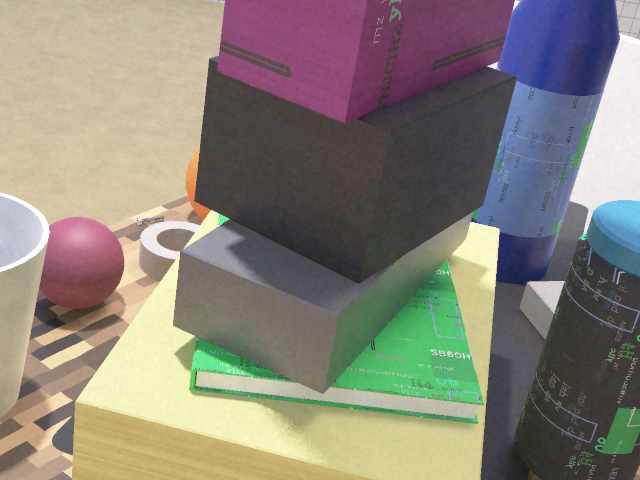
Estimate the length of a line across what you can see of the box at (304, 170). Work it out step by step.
Physical size ≈ 14.6 cm
Edges: (198, 166), (490, 177)
Size in the image = √((490 − 198)² + (177 − 166)²) = 292 px
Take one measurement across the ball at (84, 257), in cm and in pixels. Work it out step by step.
Physical size ≈ 5.4 cm
Edges: (76, 308), (91, 219)
Size in the image = √((91 − 76)² + (308 − 219)²) = 90 px
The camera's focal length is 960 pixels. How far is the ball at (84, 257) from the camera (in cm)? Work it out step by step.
Distance = focal length × physical size ÷ size in the image = 960 × 5.4 ÷ 90 = 57.6 cm
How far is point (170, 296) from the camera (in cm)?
46.7
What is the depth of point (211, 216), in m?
0.55
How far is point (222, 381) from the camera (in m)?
0.41
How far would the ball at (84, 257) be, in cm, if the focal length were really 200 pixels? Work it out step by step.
Distance = focal length × physical size ÷ size in the image = 200 × 5.4 ÷ 90 = 12.0 cm
